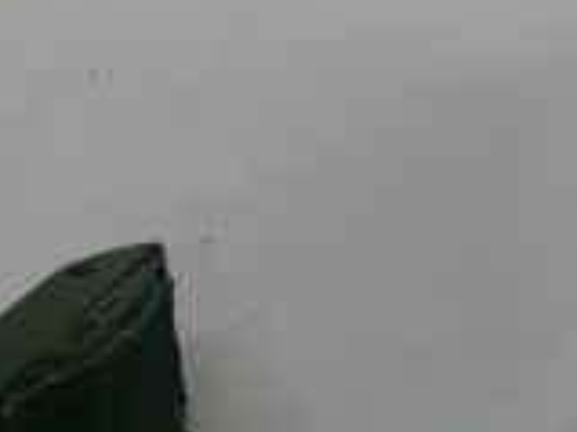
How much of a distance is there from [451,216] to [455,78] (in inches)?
1.05

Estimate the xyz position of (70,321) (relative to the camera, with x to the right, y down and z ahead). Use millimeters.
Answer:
(-20, 10, 78)

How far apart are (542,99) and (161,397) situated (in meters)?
0.07

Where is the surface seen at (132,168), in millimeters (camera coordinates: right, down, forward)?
(-23, -7, 127)

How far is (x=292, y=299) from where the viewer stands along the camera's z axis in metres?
0.11

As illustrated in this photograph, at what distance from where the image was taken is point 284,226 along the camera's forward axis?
0.12 meters

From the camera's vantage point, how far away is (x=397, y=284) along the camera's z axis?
109 millimetres

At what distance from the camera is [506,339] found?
4.00 inches

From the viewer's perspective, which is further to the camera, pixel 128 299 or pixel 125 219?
pixel 125 219

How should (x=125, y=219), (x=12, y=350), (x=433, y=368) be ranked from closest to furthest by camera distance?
(x=12, y=350)
(x=433, y=368)
(x=125, y=219)

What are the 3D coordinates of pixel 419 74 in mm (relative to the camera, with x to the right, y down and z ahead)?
(21, -23, 130)

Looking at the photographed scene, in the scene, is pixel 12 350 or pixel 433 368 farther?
pixel 433 368

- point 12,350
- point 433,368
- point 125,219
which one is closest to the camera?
point 12,350

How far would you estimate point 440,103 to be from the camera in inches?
4.94

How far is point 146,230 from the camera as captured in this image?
120 mm

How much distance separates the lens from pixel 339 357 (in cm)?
10.4

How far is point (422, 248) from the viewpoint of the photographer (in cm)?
11.2

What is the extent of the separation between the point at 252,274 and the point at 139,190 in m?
0.02

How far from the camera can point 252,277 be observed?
0.11 metres

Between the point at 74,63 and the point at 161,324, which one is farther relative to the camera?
the point at 74,63

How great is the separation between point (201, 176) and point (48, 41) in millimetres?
40

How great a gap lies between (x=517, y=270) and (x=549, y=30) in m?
0.05
